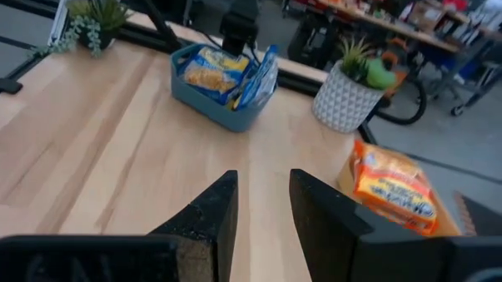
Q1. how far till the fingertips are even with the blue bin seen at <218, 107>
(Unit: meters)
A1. 0.384 m

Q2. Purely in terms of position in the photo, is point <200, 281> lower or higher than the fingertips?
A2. lower

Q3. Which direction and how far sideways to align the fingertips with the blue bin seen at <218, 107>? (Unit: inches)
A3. 1.8 in to the left

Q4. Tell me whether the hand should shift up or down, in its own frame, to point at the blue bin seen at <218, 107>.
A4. down

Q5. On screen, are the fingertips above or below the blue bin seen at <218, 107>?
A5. below

